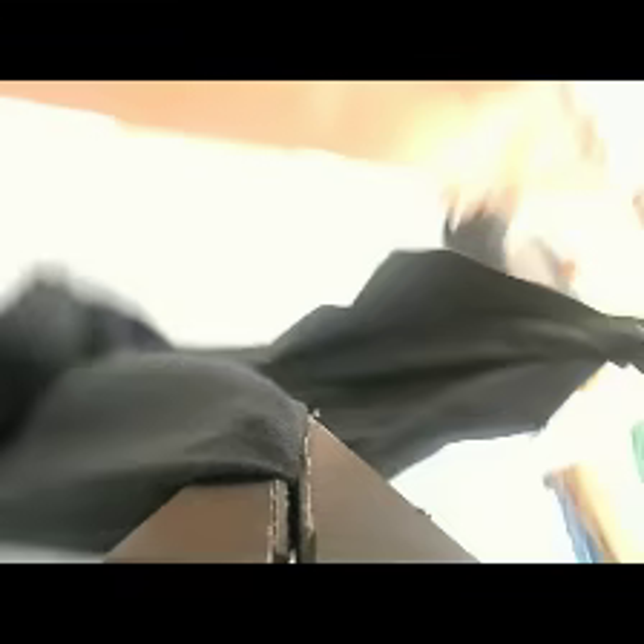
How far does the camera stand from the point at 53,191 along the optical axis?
0.648 metres

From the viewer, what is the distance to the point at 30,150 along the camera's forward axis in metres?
0.642

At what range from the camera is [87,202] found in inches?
26.58

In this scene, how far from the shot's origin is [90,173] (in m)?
0.691

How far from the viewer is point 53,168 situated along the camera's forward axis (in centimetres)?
65.8

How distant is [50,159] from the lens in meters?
0.657

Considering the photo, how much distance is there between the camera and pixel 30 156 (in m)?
0.640
